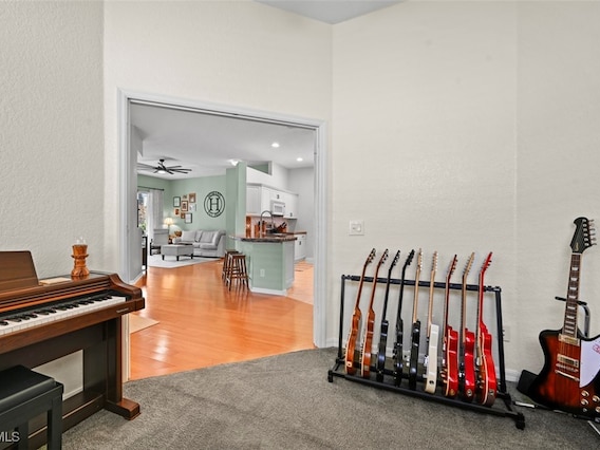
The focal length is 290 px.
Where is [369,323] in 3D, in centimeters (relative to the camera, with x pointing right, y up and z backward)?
(47, -68, -203)

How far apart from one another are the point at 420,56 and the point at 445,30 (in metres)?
0.24

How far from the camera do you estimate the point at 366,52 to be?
2501mm

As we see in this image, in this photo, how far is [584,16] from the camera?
183cm

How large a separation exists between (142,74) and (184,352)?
223 cm

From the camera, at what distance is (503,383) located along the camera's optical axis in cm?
186

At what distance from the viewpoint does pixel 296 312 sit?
12.1 ft

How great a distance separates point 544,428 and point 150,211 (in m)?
10.4

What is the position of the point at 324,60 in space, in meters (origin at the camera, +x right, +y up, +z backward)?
(0.21, 1.45, -2.58)

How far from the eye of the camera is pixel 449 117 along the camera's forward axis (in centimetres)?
227

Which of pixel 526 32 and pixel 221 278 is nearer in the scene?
pixel 526 32

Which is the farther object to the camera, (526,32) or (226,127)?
(226,127)

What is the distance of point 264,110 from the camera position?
7.83 feet

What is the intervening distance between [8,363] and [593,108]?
333cm

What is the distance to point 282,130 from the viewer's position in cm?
504

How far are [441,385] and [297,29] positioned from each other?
299 cm

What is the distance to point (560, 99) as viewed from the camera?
192cm

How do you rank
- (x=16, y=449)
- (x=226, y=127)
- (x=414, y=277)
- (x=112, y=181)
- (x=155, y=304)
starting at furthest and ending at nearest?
1. (x=226, y=127)
2. (x=155, y=304)
3. (x=414, y=277)
4. (x=112, y=181)
5. (x=16, y=449)

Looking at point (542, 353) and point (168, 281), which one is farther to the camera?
point (168, 281)

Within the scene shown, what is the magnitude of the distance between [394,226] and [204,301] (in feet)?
9.48

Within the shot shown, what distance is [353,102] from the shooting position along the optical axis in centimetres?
253

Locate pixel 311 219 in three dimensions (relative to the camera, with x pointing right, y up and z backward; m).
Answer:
(0.30, 0.17, -8.72)

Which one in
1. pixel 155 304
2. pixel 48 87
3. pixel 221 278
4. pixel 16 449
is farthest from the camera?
pixel 221 278
